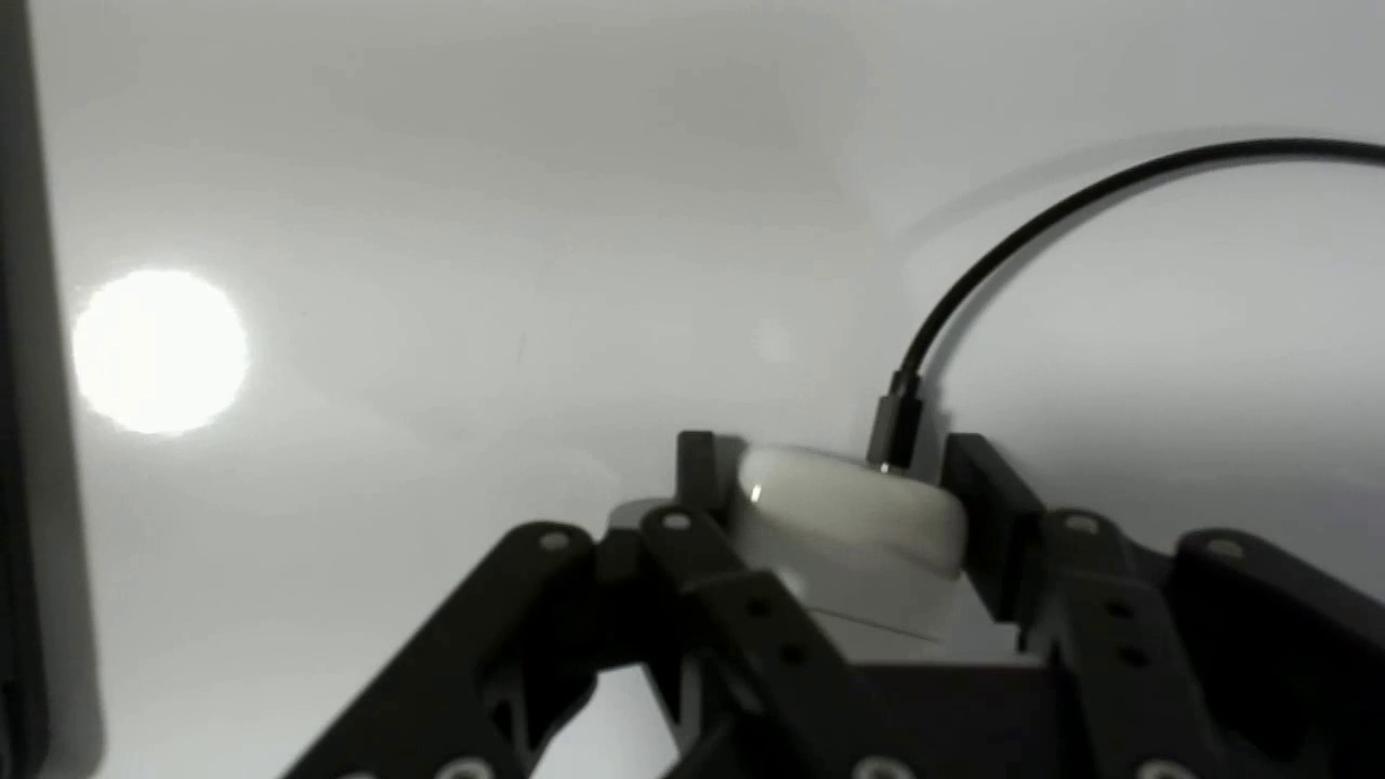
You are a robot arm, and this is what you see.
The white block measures 3 centimetres across.
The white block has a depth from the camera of 15 centimetres.
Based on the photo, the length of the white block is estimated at 4 centimetres.
